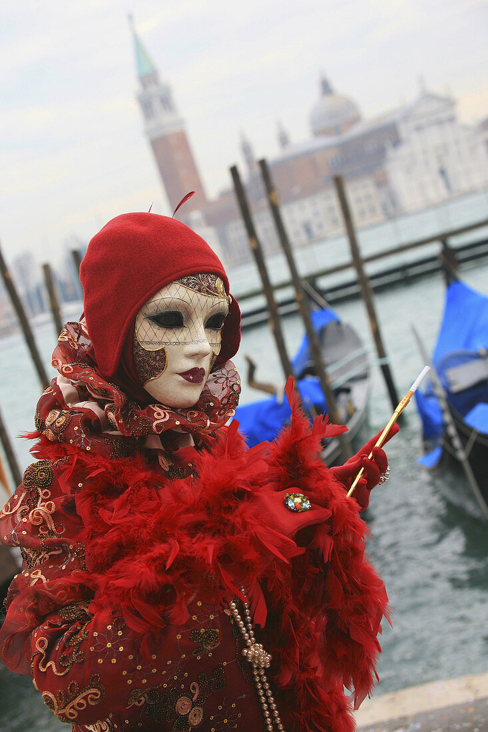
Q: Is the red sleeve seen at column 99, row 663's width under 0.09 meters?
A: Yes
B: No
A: B
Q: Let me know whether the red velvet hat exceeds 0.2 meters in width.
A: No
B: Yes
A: B
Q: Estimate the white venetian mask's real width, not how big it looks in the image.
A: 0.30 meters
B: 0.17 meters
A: B
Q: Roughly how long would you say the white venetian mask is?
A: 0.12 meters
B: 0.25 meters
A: B
